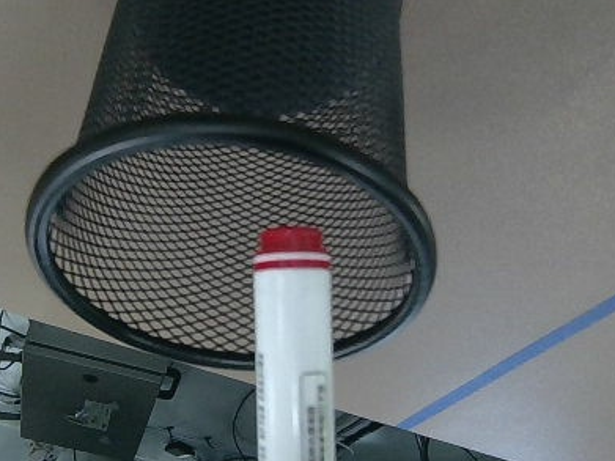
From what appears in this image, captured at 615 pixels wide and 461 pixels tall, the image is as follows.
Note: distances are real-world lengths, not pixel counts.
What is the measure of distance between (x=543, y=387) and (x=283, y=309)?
1.101 ft

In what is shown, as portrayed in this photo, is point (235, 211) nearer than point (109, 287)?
No

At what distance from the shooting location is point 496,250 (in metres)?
0.333

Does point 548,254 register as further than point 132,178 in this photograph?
Yes

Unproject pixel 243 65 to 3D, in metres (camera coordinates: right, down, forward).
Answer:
(-0.015, -0.037, 0.169)

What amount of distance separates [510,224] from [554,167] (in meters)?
0.035

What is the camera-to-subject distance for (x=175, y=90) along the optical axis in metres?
0.165

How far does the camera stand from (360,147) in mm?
167

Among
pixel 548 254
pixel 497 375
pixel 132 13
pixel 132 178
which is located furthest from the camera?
pixel 497 375

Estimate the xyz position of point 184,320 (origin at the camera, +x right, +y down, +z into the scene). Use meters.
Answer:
(-0.037, 0.027, 0.214)

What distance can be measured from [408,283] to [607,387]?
0.294 metres

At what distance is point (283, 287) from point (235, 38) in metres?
0.068

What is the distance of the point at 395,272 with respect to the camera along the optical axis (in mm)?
189

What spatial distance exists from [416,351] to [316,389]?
28.0 centimetres

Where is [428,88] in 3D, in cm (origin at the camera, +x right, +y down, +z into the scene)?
(4.2, -4.9, 26.3)

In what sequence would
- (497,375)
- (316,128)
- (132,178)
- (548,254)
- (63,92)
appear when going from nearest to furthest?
(316,128), (132,178), (63,92), (548,254), (497,375)

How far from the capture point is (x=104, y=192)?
0.669 ft

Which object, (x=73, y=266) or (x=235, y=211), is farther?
(x=235, y=211)

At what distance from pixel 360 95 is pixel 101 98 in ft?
0.203

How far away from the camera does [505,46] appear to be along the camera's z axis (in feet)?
0.816

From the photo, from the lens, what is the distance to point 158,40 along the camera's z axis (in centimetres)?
17.6

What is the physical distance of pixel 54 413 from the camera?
1760mm

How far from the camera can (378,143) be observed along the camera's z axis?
172 mm
